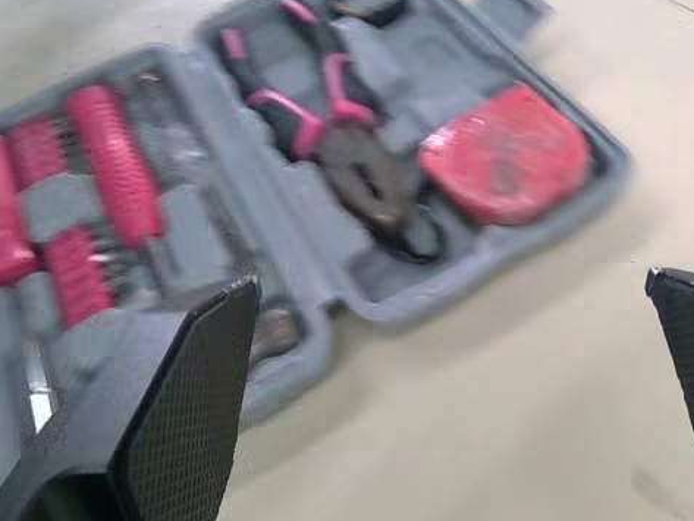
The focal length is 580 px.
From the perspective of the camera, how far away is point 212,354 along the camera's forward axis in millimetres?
82

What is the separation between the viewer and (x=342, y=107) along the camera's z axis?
0.243 meters

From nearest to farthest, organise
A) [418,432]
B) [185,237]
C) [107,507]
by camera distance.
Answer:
[107,507], [418,432], [185,237]

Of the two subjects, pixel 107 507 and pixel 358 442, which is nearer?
pixel 107 507

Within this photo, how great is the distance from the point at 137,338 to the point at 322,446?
0.130m

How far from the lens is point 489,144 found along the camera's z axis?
0.223 m

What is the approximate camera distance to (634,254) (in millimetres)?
204

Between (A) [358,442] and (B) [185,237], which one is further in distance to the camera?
(B) [185,237]

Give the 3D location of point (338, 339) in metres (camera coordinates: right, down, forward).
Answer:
(-0.003, 0.028, 0.208)

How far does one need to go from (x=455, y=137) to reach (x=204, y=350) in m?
0.172

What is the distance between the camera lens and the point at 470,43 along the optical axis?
0.257 meters

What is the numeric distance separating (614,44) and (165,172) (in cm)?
21.1

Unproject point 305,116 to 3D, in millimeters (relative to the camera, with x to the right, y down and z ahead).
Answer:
(-18, -61, 247)

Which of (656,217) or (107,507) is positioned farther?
(656,217)

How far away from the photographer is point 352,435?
0.629 ft

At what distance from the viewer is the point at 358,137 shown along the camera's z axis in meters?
0.241

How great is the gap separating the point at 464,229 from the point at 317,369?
7.4cm

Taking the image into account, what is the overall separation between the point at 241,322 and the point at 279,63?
21.0cm

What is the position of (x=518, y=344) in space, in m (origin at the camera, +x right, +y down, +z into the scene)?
(0.058, 0.029, 0.196)

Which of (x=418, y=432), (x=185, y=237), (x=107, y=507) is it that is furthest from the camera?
(x=185, y=237)

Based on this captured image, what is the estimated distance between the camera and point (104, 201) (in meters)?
0.247

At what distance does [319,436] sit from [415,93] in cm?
14.8

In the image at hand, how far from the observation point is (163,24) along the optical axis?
12.80 inches
